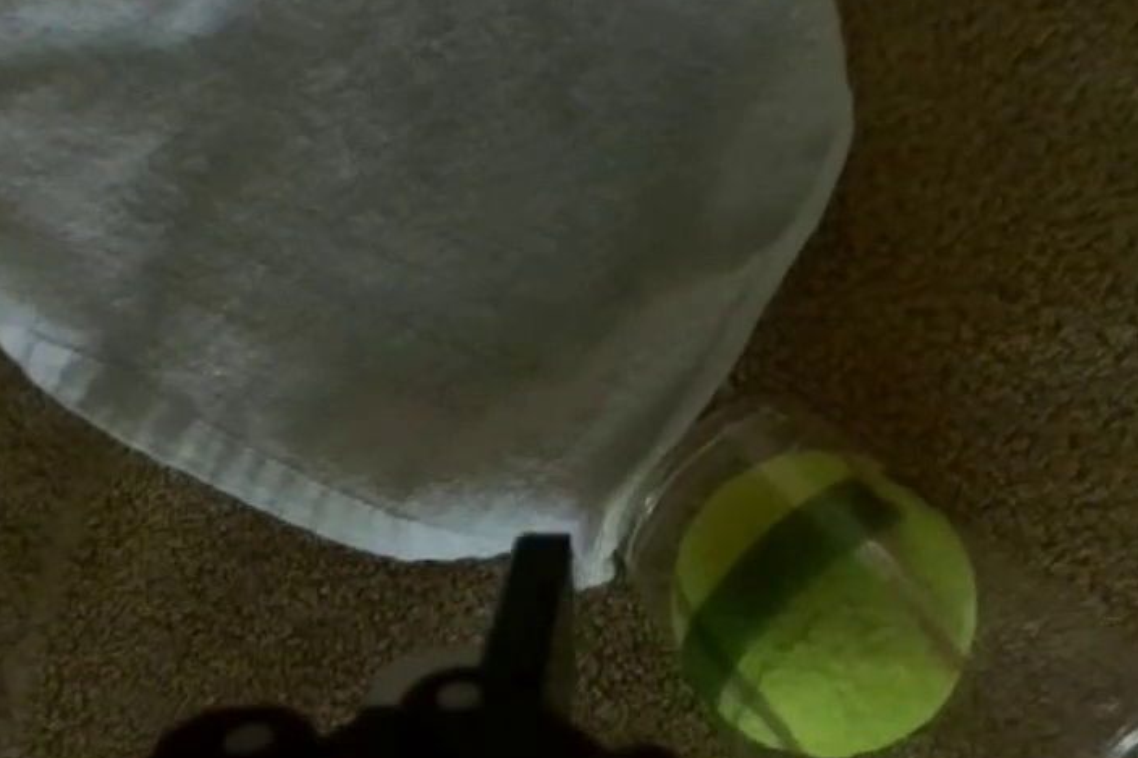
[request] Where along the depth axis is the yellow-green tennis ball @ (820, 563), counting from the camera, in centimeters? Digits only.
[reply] 22.7
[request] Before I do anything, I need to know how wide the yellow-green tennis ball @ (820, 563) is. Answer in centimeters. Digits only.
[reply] 6.3
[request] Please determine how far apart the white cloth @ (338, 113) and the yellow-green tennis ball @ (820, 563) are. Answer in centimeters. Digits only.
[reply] 19.5
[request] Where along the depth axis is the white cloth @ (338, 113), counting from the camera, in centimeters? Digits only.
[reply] 33.0
